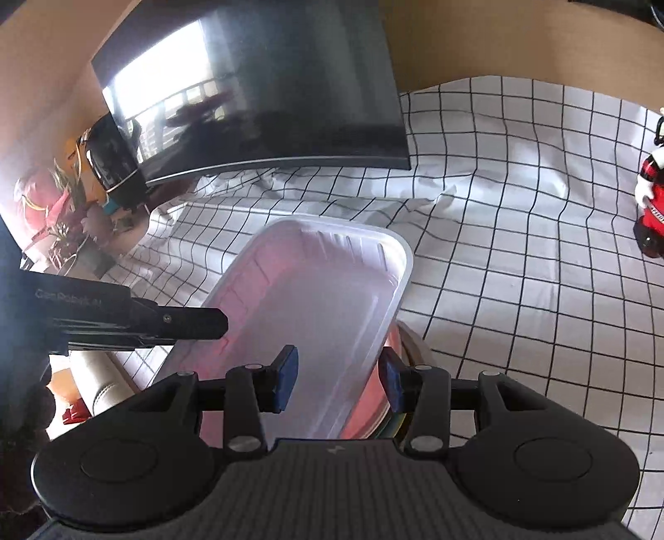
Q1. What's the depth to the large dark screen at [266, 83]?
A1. 371 millimeters.

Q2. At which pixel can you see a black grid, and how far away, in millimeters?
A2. [519, 266], 337 millimeters

